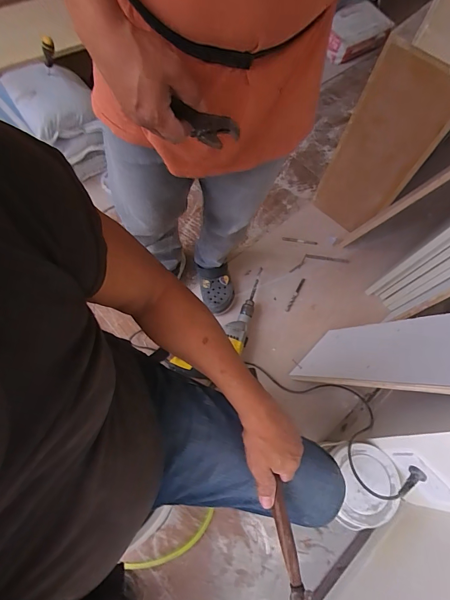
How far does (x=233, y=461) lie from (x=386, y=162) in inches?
37.41

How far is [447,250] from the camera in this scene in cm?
89.3

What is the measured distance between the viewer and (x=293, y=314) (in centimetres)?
115.0

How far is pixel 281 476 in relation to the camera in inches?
18.81

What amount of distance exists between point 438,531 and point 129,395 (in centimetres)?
74.2

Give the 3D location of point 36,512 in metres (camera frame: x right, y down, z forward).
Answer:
(-0.152, 0.172, 0.279)

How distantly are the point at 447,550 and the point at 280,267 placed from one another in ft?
2.874

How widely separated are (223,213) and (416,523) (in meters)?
0.822

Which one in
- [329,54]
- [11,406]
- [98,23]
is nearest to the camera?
[11,406]

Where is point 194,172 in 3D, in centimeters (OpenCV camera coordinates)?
(-4.7, -19.9, 54.0)

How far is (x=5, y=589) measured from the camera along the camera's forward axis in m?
0.275

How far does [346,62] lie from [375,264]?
99.6cm

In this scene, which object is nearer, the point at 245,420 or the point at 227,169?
the point at 245,420

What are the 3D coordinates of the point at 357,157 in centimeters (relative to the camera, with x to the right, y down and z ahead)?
(41.8, -44.8, 108.7)

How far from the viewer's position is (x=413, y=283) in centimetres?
103.6

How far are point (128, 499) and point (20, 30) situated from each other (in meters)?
1.328

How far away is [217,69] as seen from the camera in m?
0.418

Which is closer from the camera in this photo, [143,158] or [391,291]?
[143,158]

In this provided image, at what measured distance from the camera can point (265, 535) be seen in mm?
888

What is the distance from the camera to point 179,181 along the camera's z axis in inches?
23.69

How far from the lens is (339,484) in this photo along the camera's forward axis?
1.770 feet

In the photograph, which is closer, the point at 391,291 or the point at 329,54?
the point at 391,291

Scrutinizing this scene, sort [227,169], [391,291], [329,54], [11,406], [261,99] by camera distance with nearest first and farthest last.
[11,406]
[261,99]
[227,169]
[391,291]
[329,54]
